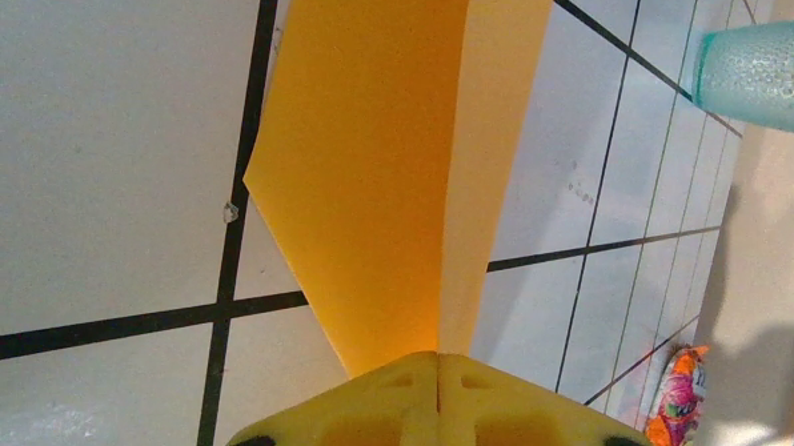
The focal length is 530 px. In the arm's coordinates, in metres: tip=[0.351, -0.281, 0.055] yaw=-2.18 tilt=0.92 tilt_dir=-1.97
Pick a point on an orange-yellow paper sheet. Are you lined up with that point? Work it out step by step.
Orange-yellow paper sheet: at (377, 177)
Spot straight below the gripper: (277, 304)
Error right in the picture: about 0.028 m
Error up in the picture: about 0.024 m
Picture right, in the arm's axes = (cos(yaw), sin(yaw)) = (cos(-2.18), sin(-2.18)) = (-0.572, -0.820)
Picture up, in the arm's axes = (-sin(yaw), cos(yaw)) = (0.820, -0.572)
Move = error right * picture right + error up * picture up = 0.028 * (-0.572, -0.820) + 0.024 * (0.820, -0.572) = (0.004, -0.037) m
New position = tip + move = (0.351, -0.281) + (0.004, -0.037) = (0.355, -0.318) m
Distance to move = sqrt(0.004^2 + (-0.037)^2) = 0.037 m
Lined up (within 0.02 m)? 0.037 >= 0.02, so no
